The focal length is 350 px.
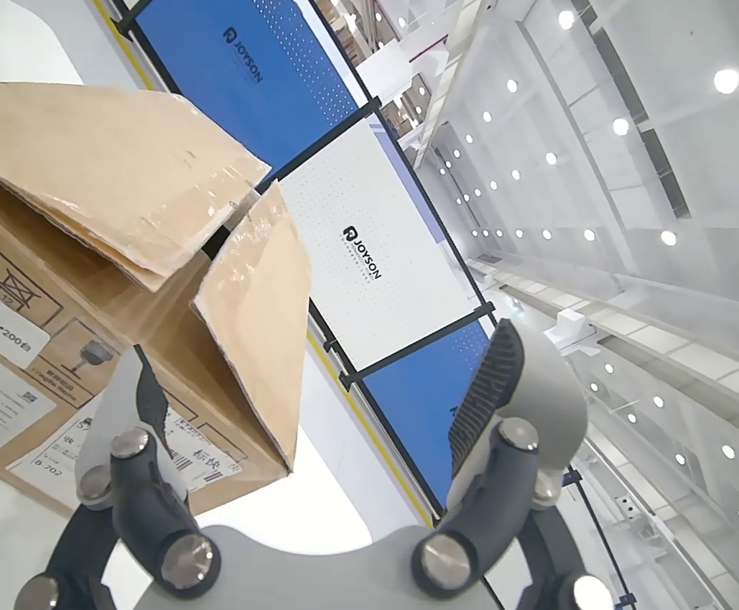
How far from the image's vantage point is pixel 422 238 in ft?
7.677

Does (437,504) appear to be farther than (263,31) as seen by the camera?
Yes

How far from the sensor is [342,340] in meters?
2.541

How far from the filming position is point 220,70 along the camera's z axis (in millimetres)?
2193

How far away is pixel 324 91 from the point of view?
218.2cm

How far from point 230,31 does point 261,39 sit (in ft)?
0.712

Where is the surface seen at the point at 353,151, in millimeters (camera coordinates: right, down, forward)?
(-117, -947, 2255)

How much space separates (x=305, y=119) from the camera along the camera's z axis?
7.310ft

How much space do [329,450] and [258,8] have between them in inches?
106.14

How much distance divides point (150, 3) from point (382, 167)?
1915 mm

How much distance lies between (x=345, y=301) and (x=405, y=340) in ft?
1.647

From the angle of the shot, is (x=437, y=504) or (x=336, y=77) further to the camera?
(x=437, y=504)

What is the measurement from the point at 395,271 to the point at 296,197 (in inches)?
32.97

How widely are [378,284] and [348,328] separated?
38.6cm

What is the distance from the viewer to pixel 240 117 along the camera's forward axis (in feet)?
7.410

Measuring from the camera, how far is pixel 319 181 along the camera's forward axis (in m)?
2.313

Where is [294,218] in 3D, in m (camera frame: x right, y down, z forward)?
(-0.534, -0.550, 2.379)

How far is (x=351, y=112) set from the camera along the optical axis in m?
2.198

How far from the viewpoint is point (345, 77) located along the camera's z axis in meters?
2.159

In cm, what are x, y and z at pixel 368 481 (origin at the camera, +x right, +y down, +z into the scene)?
(-1.9, 107.0, 201.7)
